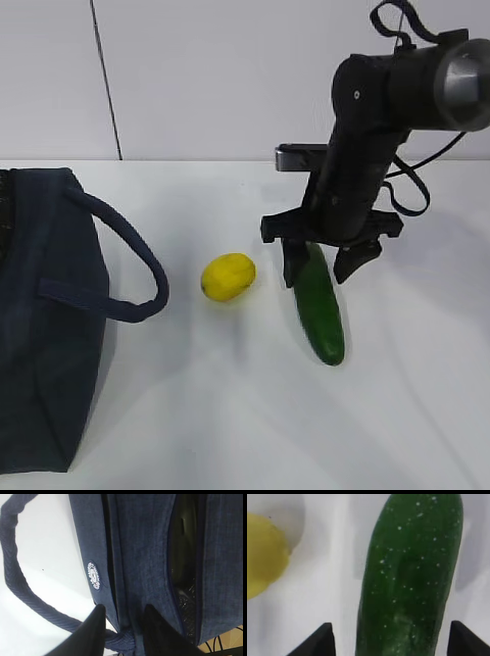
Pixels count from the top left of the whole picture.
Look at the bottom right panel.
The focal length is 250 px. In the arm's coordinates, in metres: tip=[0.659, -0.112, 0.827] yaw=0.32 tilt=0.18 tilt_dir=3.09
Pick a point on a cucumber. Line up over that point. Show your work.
Cucumber: at (406, 601)
Where the gripper would land: (390, 639)
Offset right in the image ≈ 0.007 m
Offset up in the image ≈ 0.021 m
Image right, in the arm's axes = (cos(yaw), sin(yaw)) = (cos(0.32), sin(0.32)) = (0.949, 0.315)
Image up, in the arm's axes = (-sin(yaw), cos(yaw)) = (-0.315, 0.949)
Move = offset right × image right + offset up × image up = 0.007 × (0.949, 0.315) + 0.021 × (-0.315, 0.949) = (0.000, 0.022) m
Target = tip + move = (0.659, -0.112) + (0.000, 0.022) = (0.659, -0.090) m
Distance to move = √(0.000² + 0.022²) = 0.022 m
Lined up to begin with (within 0.02 m)? 0.022 ≥ 0.02, so no
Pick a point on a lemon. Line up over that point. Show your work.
Lemon: at (250, 557)
Where the gripper would land: (390, 639)
Offset right in the image ≈ -0.066 m
Offset up in the image ≈ 0.038 m
Image right, in the arm's axes = (cos(yaw), sin(yaw)) = (cos(0.32), sin(0.32)) = (0.949, 0.315)
Image up, in the arm's axes = (-sin(yaw), cos(yaw)) = (-0.315, 0.949)
Move = offset right × image right + offset up × image up = -0.066 × (0.949, 0.315) + 0.038 × (-0.315, 0.949) = (-0.075, 0.015) m
Target = tip + move = (0.659, -0.112) + (-0.075, 0.015) = (0.584, -0.097) m
Distance to move = √((-0.075)² + 0.015²) = 0.076 m
Lined up to begin with (within 0.02 m)? 0.076 ≥ 0.02, so no
